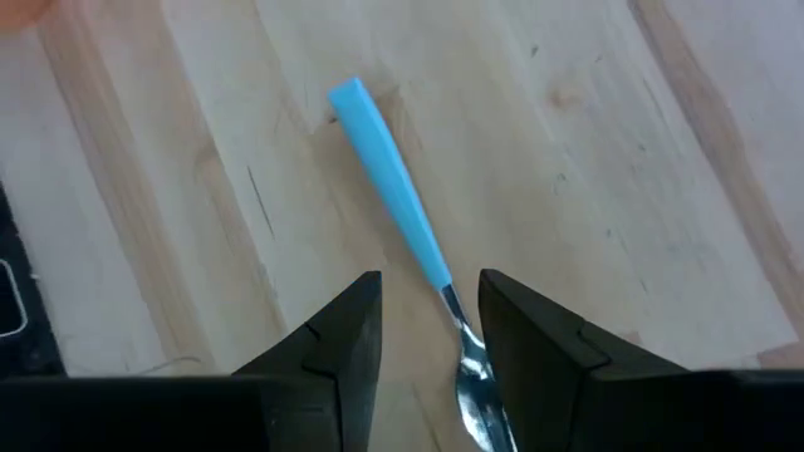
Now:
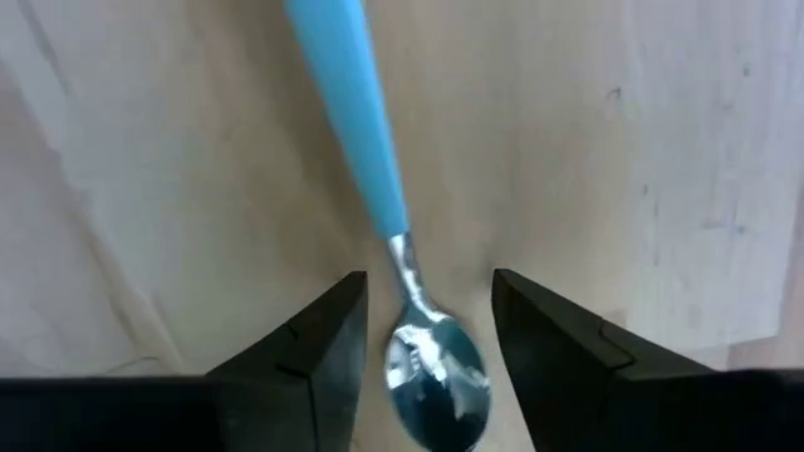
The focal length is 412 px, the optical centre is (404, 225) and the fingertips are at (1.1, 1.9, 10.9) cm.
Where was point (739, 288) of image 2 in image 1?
[731, 299]
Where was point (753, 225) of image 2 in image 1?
[708, 241]
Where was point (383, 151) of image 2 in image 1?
[419, 220]
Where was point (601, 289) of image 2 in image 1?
[612, 316]
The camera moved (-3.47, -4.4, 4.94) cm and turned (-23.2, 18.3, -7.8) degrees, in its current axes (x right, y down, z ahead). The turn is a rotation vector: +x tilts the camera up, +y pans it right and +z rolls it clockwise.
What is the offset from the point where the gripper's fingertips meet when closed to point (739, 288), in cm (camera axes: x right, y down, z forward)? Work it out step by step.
Same point in image 1: (731, 299)
Lens distortion: small
Without the rotation = (731, 299) rotated by (23.2, -18.3, 7.8) degrees = (553, 159)
Disparity in x = 553 − 739 = -186 px
Pixels from centre = 553 − 404 = 149 px
Depth = (focal length × move right − pixels from centre × move ahead) ÷ disparity = (412 × (-3.47) − 149 × 4.94) ÷ (-186) = (-1429.64 − 736.06) ÷ (-186) = -2165.7 ÷ (-186) = 11.6 cm
Right of the camera ≈ 9.6 cm
Down from the camera ≈ 1.8 cm
Offset = (right, down, depth) − fingertips = (9.6, 1.8, 11.6) − (1.1, 1.9, 10.9) = (8.5, -0.1, 0.7) cm
Between the fingers? no
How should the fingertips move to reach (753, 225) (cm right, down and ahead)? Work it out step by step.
Same point in image 1: (708, 241)
Lens distortion: small
Without the rotation = (708, 241) rotated by (23.2, -18.3, 7.8) degrees = (553, 107)
Disparity in x = 553 − 753 = -200 px
Pixels from centre = 553 − 404 = 149 px
Depth = (focal length × move right − pixels from centre × move ahead) ÷ disparity = (412 × (-3.47) − 149 × 4.94) ÷ (-200) = (-1429.64 − 736.06) ÷ (-200) = -2165.7 ÷ (-200) = 10.8 cm
Right of the camera ≈ 9.3 cm
Down from the camera ≈ 0.0 cm
Offset = (right, down, depth) − fingertips = (9.3, 0.0, 10.8) − (1.1, 1.9, 10.9) = (8.2, -1.9, -0.1) cm
Between the fingers? no
